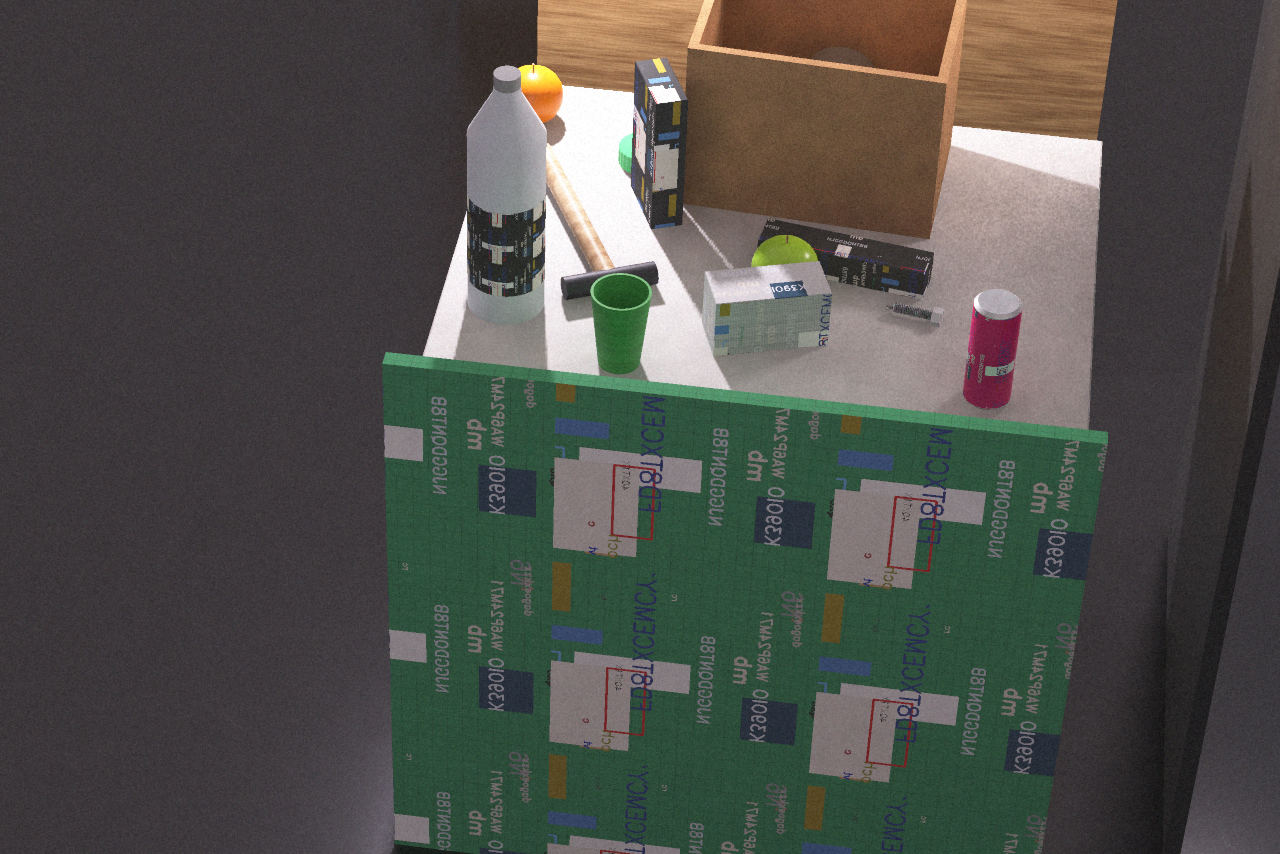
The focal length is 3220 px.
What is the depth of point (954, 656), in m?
3.557
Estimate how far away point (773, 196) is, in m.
3.807
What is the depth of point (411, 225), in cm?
483.9
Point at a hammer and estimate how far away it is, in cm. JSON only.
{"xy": [586, 237], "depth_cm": 374.2}
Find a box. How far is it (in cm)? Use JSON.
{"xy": [766, 308], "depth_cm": 358.8}
